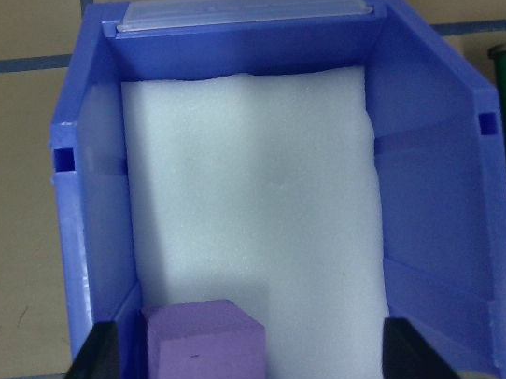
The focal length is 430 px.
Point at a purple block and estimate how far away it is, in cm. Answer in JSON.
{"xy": [203, 352], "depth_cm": 23.0}
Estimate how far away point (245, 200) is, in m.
0.300
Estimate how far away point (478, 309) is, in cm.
20.7
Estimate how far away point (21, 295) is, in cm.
32.2
